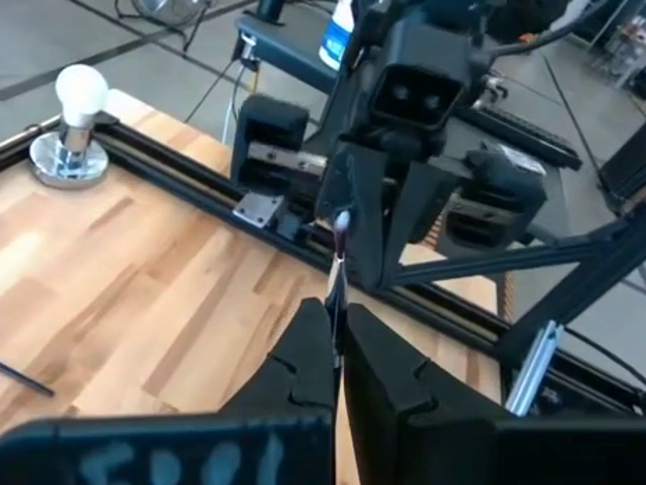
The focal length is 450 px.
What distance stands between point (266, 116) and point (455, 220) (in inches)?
5.50

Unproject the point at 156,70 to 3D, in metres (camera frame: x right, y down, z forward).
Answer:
(-1.012, -1.042, 2.673)

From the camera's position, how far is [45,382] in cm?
40.4

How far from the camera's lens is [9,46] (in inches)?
90.10

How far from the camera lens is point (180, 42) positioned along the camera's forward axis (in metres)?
3.034

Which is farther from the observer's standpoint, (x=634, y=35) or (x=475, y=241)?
(x=634, y=35)

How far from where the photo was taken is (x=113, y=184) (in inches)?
24.37

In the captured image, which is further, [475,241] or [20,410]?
[20,410]

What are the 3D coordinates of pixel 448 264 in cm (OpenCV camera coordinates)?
(16.5, 2.9, 60.4)

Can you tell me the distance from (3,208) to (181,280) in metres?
0.231

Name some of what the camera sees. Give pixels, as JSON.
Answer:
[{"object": "makeup brush", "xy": [336, 290]}]

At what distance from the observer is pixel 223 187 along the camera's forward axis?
26.72 inches

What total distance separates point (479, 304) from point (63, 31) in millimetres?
2938

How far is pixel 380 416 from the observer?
71 millimetres

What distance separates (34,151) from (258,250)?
0.324 meters

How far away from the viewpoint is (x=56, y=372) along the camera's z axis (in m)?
0.413

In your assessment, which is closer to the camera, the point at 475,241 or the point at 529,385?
the point at 475,241

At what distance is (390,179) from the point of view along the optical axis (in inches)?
10.52
